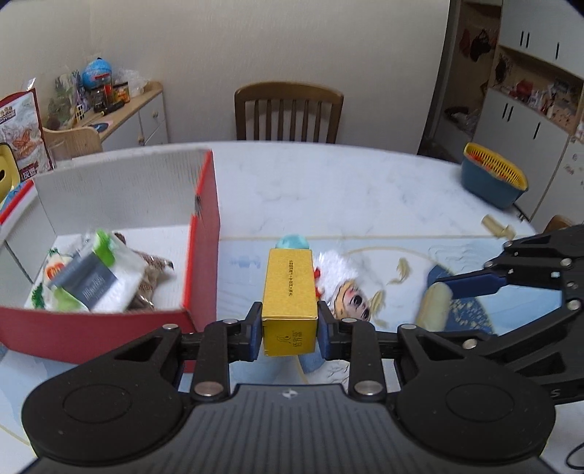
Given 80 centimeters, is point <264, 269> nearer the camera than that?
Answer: Yes.
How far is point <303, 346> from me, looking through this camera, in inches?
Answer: ~5.4 inches.
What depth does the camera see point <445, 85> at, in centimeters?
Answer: ~229.0 centimeters.
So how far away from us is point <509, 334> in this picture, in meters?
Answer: ~0.094 meters.
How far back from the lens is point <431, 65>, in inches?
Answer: ~38.8 inches.
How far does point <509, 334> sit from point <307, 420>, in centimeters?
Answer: ~11.2 centimeters.
